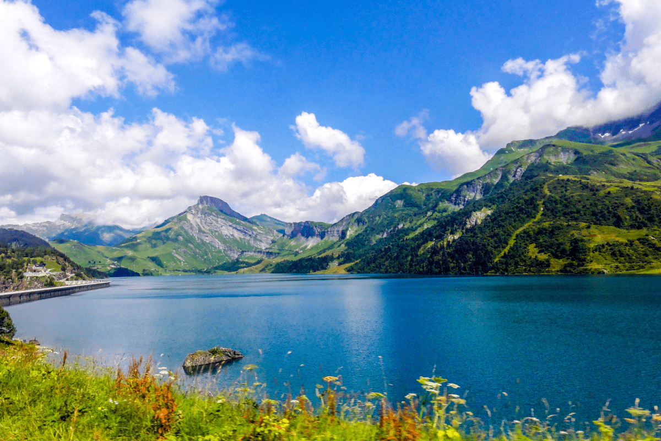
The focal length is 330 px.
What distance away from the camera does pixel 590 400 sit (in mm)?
26703

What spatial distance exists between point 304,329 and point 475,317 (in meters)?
35.0

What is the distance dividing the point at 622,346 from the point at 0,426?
57.6 meters

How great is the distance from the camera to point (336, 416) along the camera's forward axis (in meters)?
9.62

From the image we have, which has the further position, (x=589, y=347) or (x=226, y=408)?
(x=589, y=347)

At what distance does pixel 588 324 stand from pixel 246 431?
2650 inches

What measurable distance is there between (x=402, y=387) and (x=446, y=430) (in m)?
24.7

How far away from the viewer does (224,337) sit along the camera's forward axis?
58.1m

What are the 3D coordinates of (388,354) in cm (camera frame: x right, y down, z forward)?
(748, 1744, 4272)

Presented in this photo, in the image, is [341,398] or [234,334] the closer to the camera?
[341,398]

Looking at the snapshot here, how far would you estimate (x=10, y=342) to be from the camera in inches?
1387

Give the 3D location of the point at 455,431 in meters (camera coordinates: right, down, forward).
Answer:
(2.93, 4.95, 7.71)

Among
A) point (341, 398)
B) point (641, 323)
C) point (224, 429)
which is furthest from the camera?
point (641, 323)

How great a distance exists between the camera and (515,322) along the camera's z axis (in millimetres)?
61000

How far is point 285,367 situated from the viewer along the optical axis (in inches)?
1548

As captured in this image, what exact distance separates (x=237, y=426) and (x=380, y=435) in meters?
3.37

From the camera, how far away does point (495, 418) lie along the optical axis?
2419 cm

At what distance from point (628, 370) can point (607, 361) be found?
2.92 meters

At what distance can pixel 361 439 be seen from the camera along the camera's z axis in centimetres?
729

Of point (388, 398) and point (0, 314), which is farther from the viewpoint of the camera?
point (0, 314)

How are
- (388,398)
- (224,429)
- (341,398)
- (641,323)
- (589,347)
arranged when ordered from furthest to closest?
(641,323)
(589,347)
(388,398)
(341,398)
(224,429)

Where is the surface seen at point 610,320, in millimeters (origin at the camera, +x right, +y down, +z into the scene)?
(49797, 17676, 58406)

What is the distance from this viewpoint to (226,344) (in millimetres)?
52438
